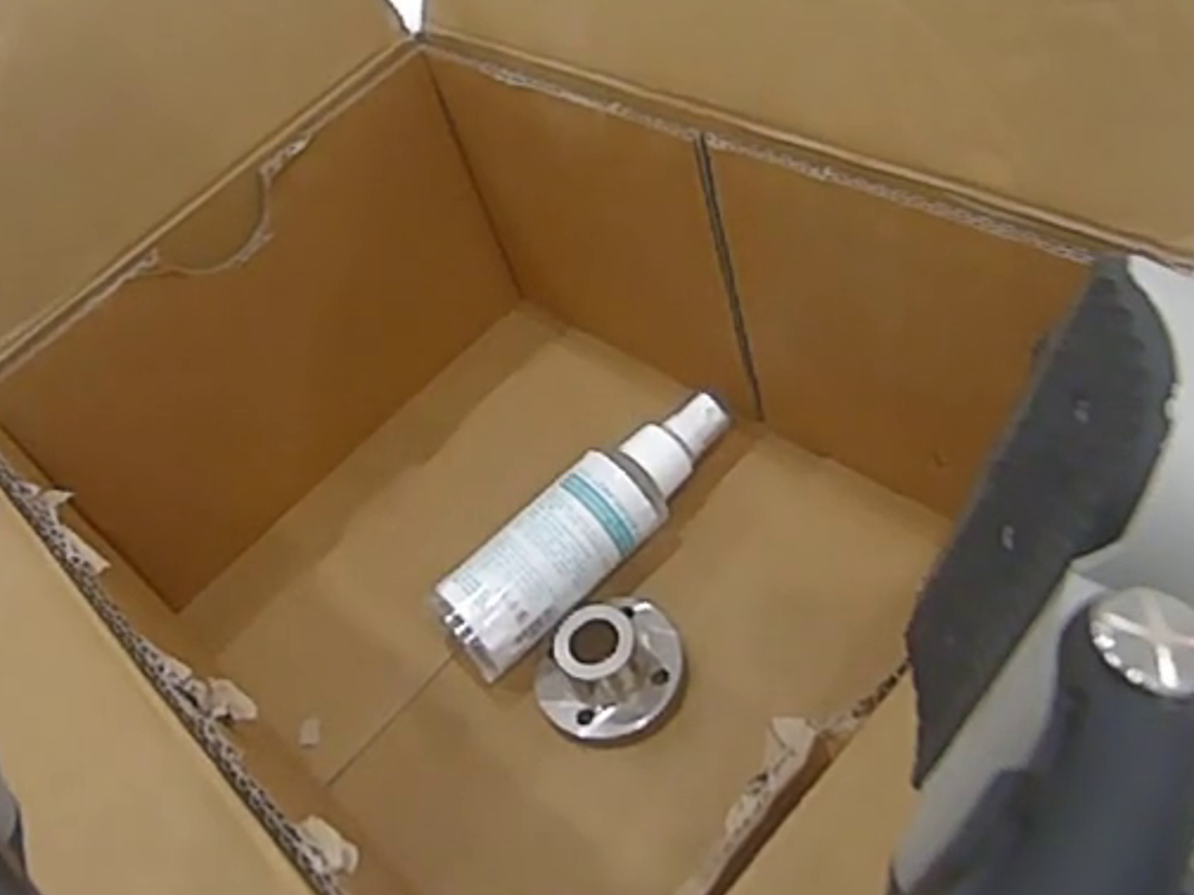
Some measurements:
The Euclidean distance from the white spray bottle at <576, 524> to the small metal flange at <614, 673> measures 5.7 cm.
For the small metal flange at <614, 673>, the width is 5.5 cm.
